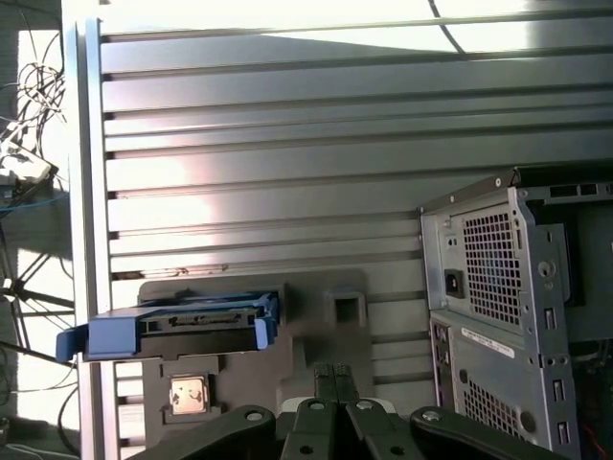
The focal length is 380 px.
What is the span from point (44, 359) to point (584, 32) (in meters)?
1.489

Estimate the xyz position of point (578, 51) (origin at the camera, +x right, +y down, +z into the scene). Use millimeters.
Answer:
(285, -193, 393)

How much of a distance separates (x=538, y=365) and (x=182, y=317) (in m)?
0.197

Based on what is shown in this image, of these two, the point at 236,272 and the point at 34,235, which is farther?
the point at 34,235

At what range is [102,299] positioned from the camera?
0.366 metres

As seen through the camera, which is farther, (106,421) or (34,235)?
(34,235)

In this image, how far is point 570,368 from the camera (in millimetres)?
200

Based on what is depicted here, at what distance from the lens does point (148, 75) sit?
0.380 metres

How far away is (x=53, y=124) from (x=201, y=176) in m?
1.146

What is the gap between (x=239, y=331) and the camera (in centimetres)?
21.4

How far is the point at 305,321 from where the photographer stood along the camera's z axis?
0.365 metres

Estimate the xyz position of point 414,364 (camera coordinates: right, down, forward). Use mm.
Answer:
(106, 127, 370)

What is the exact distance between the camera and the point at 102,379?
0.363 m

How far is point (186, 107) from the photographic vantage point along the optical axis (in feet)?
1.244

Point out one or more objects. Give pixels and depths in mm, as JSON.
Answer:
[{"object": "disk", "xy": [202, 327], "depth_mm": 215}, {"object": "grey holder block", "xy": [321, 307], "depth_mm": 367}]

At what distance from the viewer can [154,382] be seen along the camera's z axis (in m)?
0.353

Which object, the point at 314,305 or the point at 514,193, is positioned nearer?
the point at 514,193

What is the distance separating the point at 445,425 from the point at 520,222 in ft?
0.486
